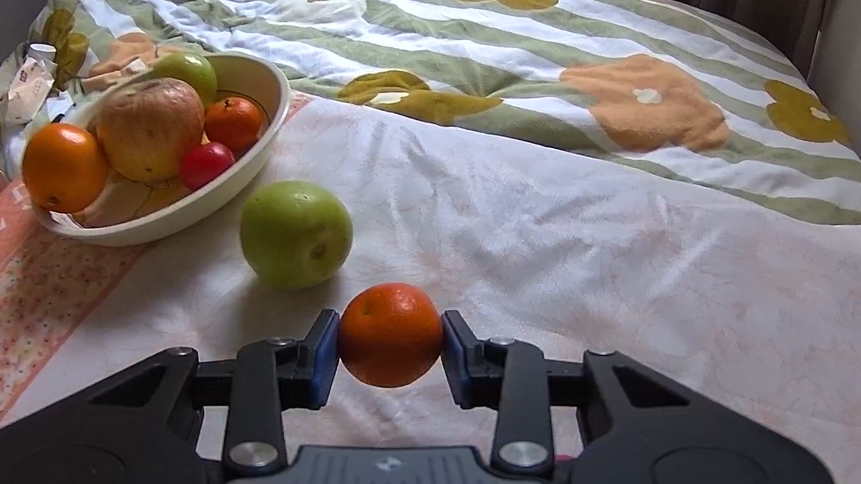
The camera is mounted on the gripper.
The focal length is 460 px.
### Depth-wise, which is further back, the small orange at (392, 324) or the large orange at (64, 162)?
the large orange

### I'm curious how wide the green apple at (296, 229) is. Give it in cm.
5 cm

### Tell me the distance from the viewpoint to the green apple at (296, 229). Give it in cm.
20 cm

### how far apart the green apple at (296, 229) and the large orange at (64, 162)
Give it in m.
0.16 m

